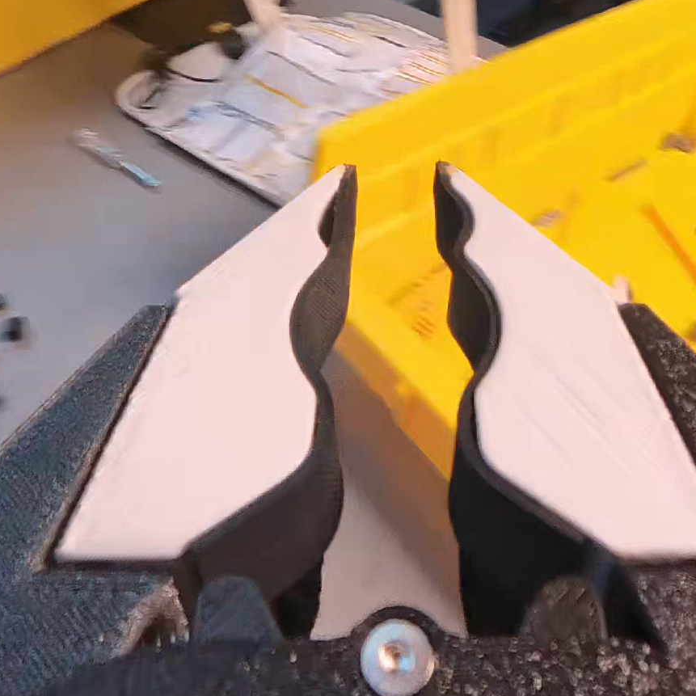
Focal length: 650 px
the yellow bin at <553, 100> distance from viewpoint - 0.27 metres.
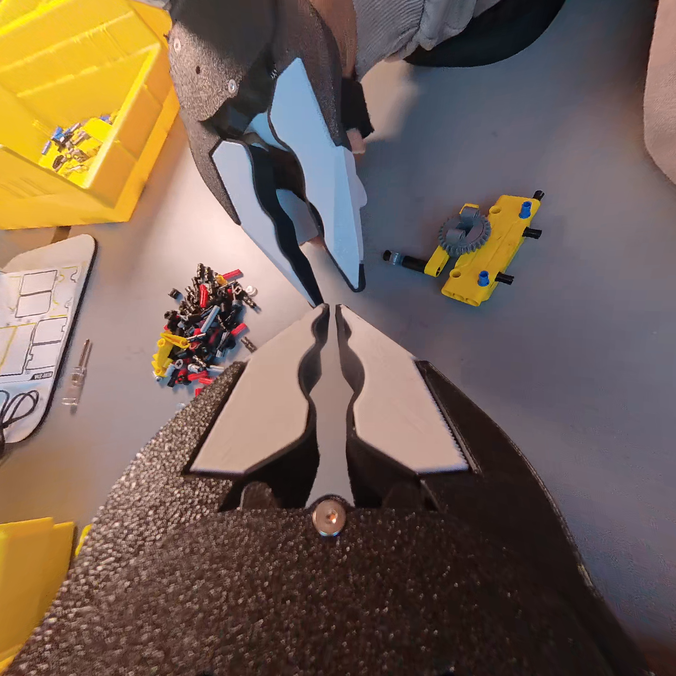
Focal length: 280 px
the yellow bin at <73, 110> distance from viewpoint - 0.41 metres.
